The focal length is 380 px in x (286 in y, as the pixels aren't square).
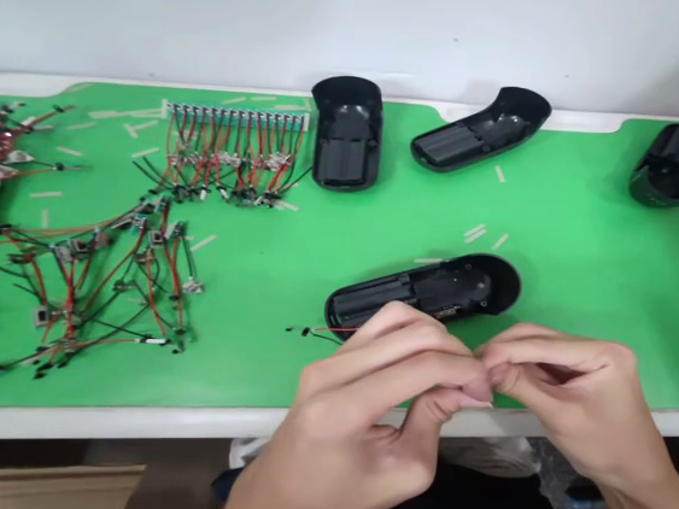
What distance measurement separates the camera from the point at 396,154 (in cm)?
35.5

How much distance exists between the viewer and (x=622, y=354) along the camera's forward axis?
0.177 metres

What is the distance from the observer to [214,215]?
0.364 m

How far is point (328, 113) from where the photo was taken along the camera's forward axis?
13.97 inches

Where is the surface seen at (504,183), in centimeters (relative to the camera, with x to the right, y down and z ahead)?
(15.0, -8.8, 32.6)

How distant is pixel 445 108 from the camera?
14.45 inches

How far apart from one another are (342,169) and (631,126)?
30.6 centimetres

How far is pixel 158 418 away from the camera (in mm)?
316

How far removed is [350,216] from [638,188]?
26.5 centimetres

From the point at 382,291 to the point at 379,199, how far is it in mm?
114

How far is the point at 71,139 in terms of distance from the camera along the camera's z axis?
1.343ft

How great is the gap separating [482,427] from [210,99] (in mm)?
445

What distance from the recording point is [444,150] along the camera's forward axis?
1.030 ft

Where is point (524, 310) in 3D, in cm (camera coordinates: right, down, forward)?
(14.6, 6.1, 28.4)

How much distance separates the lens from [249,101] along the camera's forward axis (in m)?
0.395

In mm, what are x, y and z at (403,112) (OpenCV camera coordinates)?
(63, -190, 373)

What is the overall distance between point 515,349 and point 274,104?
366 mm

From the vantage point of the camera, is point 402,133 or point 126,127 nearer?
point 402,133

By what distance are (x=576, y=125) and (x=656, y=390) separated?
33.1 centimetres
